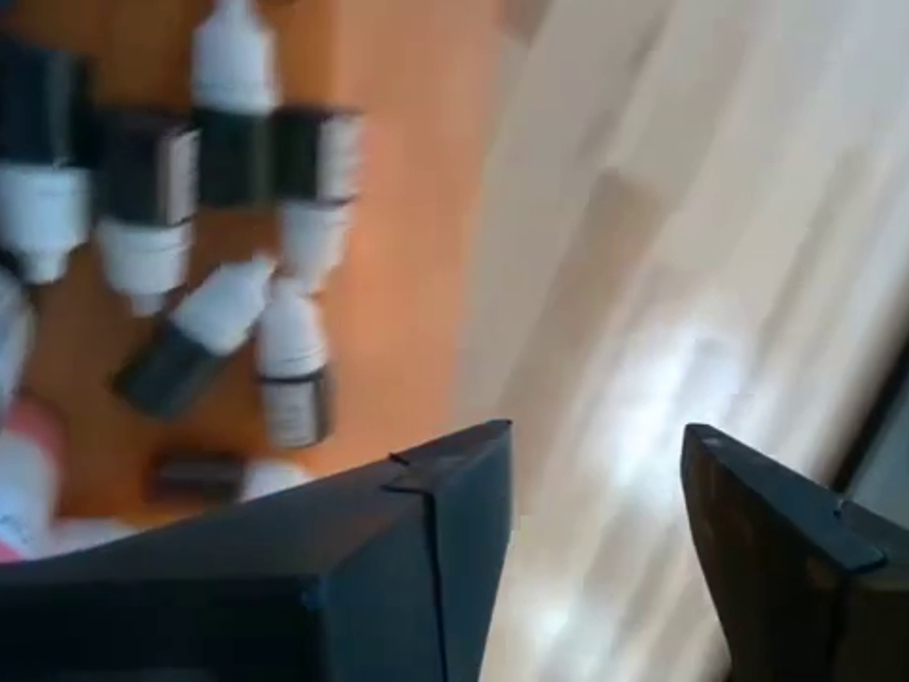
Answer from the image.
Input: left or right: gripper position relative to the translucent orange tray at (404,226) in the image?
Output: right
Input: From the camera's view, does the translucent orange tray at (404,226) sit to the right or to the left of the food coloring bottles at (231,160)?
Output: right
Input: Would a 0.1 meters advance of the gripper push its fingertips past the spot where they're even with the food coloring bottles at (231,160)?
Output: yes
